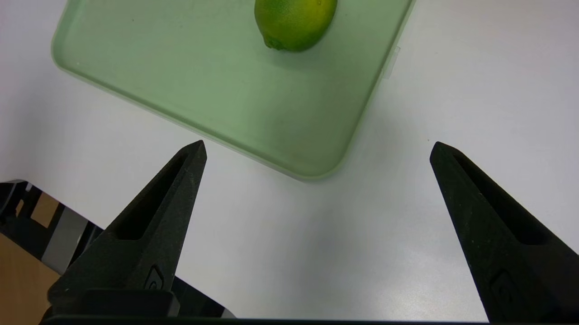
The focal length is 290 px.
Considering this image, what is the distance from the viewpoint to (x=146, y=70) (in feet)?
1.06

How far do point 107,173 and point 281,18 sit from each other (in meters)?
0.25

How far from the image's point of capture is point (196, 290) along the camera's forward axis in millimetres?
291

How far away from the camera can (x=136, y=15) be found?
33.3 centimetres

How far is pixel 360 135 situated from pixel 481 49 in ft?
0.39

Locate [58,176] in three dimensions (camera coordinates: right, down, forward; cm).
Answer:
(-27.6, 1.5, 34.4)

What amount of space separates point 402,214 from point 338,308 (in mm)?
96

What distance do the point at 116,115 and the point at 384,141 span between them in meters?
0.29

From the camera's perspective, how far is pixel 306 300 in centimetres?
25.6

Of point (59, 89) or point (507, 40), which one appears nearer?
point (507, 40)

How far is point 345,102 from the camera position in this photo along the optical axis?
10.40 inches

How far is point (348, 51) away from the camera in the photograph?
268 millimetres

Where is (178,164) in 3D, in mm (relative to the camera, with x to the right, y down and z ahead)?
(-39, 0, 101)

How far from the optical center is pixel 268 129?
28.0cm

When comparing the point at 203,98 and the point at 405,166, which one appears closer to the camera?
the point at 405,166

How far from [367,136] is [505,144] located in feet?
0.35

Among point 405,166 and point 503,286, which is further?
point 405,166

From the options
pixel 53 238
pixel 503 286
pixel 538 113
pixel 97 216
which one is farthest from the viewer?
pixel 53 238

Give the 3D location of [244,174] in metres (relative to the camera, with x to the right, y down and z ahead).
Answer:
(-0.045, 0.010, 0.283)

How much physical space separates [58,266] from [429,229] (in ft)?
1.75

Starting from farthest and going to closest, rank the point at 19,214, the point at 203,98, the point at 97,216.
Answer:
1. the point at 19,214
2. the point at 97,216
3. the point at 203,98

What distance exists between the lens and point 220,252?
28.2cm

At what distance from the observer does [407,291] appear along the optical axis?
9.31 inches
